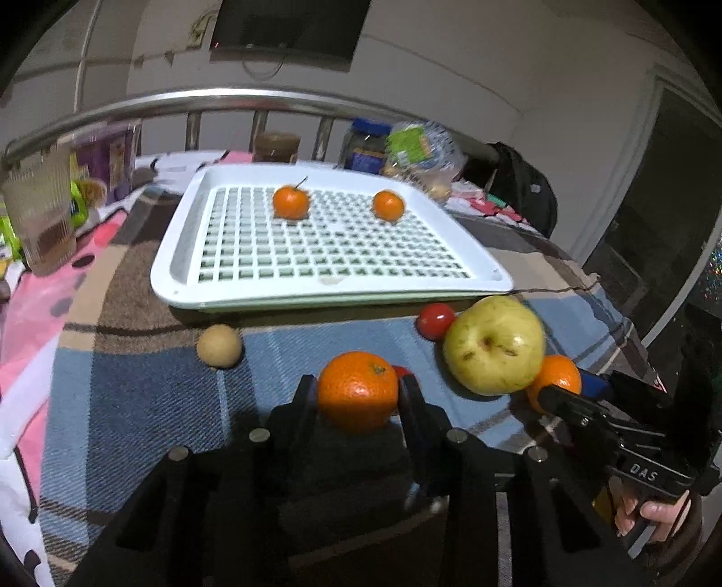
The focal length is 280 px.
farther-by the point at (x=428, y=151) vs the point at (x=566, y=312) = 0.09 meters.
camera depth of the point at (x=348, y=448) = 0.14 meters.
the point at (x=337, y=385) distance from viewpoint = 0.11 meters.
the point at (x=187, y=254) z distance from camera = 0.19 meters.
